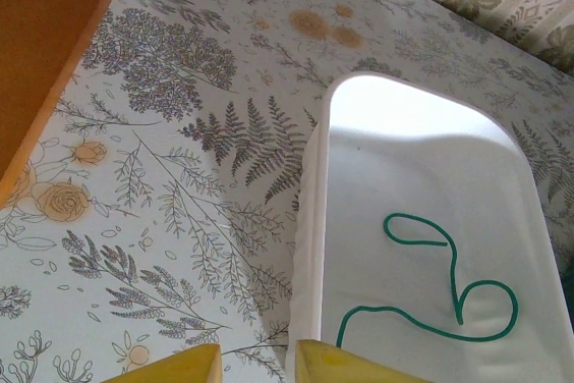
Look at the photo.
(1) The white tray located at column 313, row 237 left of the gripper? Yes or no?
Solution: No.
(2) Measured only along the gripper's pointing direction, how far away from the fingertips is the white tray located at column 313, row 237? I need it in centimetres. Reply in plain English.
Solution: The forward offset of the white tray located at column 313, row 237 from the gripper's fingertips along the approach axis is 11.2 cm.
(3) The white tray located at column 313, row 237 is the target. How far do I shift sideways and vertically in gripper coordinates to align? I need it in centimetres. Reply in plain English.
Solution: To line the gripper up with the white tray located at column 313, row 237 in its own frame, it should move 3.0 cm to the right and 2.8 cm down.
